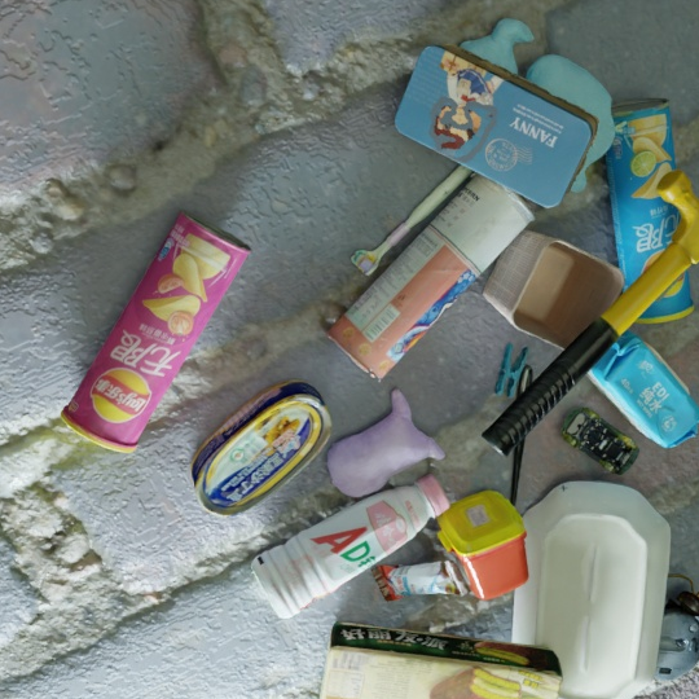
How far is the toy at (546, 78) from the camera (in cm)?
109.8
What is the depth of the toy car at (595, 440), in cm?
123.8
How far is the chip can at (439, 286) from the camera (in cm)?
111.1
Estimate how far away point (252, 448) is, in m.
1.091
